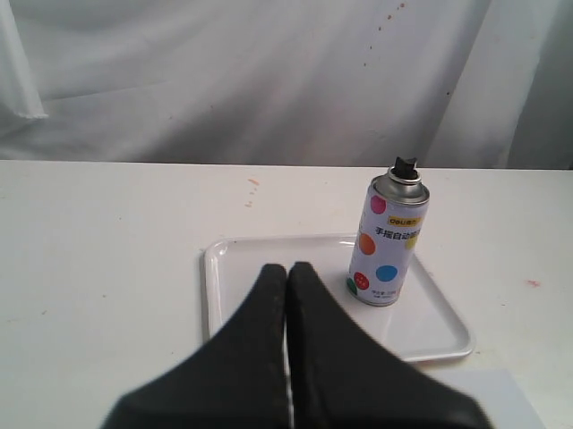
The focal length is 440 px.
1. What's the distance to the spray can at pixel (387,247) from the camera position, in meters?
0.446
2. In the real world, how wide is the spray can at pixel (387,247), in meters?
0.060
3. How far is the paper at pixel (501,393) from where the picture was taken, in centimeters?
40.6
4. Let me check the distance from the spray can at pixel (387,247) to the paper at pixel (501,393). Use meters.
0.165
